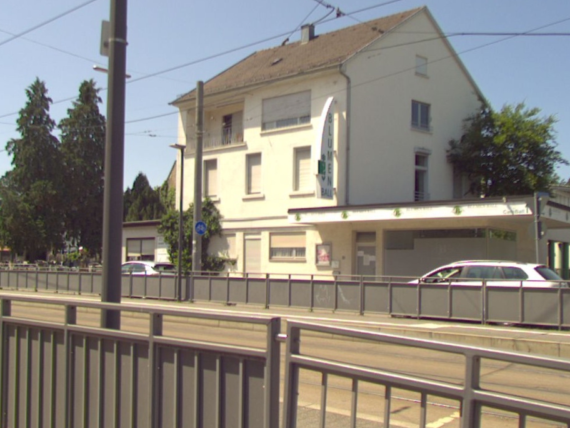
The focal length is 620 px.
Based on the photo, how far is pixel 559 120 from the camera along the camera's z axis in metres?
33.3

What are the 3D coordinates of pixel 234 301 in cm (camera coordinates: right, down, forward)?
(-144, 236, 1722)

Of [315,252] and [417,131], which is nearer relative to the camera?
[315,252]

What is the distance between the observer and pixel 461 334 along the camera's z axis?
10658 millimetres

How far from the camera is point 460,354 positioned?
10.5 meters

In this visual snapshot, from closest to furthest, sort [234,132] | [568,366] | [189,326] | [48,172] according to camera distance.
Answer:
[568,366], [189,326], [234,132], [48,172]

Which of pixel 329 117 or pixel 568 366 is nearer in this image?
pixel 568 366

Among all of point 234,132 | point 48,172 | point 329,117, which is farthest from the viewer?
point 48,172

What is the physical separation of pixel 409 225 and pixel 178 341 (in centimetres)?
1640

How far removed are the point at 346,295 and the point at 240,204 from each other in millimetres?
17161

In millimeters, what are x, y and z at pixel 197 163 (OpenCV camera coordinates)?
(-4808, -2681, 33831)

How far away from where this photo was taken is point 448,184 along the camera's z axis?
33472 mm

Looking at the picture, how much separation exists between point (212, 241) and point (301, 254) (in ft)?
18.6

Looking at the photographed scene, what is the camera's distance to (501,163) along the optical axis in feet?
103

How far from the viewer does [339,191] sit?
93.2 feet

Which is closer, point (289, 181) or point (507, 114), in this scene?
point (289, 181)

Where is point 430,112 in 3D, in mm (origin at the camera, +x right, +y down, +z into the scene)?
(7266, -4974, 32735)

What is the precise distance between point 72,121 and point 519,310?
4785 cm

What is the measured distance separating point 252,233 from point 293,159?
163 inches

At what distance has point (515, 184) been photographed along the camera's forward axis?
3217cm

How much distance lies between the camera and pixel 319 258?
28.8 metres

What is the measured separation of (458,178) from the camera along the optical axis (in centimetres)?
3427

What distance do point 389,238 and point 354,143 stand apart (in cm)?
474
